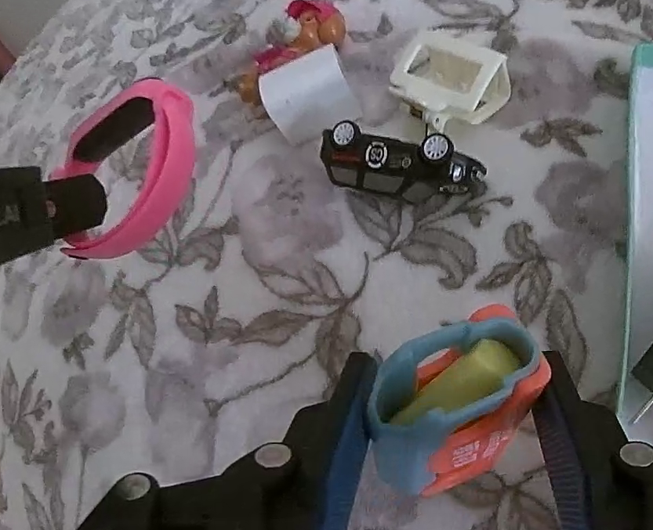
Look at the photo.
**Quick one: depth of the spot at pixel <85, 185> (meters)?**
0.158 m

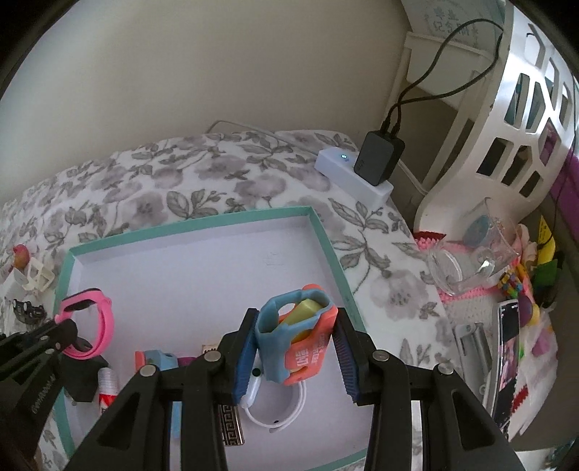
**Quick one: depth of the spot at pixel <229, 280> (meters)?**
0.200 m

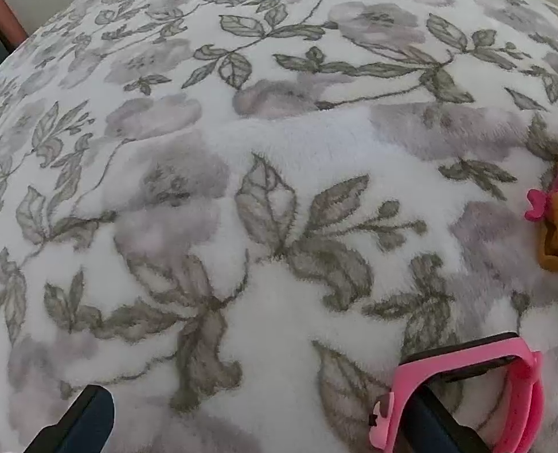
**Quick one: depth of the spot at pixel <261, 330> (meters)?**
0.125 m

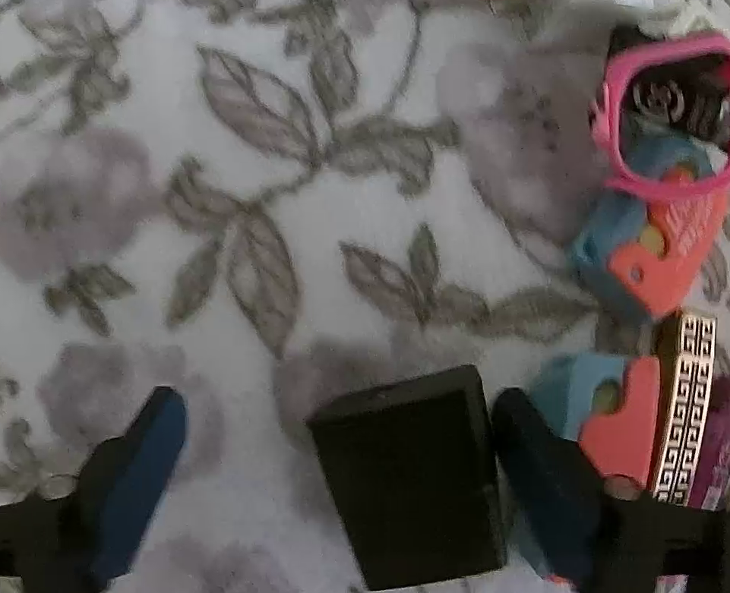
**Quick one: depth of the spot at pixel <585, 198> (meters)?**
0.146 m

